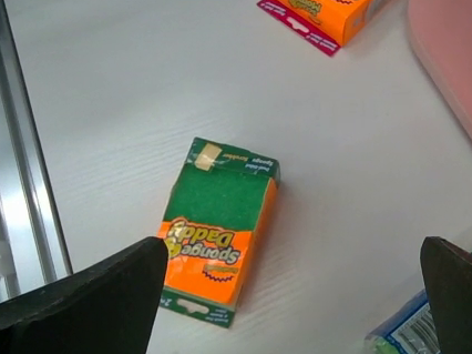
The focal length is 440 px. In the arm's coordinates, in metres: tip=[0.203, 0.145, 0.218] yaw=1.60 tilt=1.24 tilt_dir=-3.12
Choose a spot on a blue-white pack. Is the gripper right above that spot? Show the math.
Blue-white pack: pixel (424, 350)
Spot straight below the gripper: (288, 311)
Gap right in the image ≈ 0.085 m
Gap up in the image ≈ -0.029 m
Image right, in the arm's axes = (cos(yaw), sin(yaw)) = (cos(1.60), sin(1.60)) = (-0.029, 1.000)
Image up, in the arm's axes = (-sin(yaw), cos(yaw)) = (-1.000, -0.029)
Move = gap right * image right + gap up * image up = 0.085 * (-0.029, 1.000) + (-0.029) * (-1.000, -0.029) = (0.027, 0.086) m
New position = tip + move = (0.203, 0.145) + (0.027, 0.086) = (0.230, 0.231) m
Distance to move = sqrt(0.027^2 + 0.086^2) = 0.090 m
Lined up (within 0.02 m)? 0.090 >= 0.02, so no
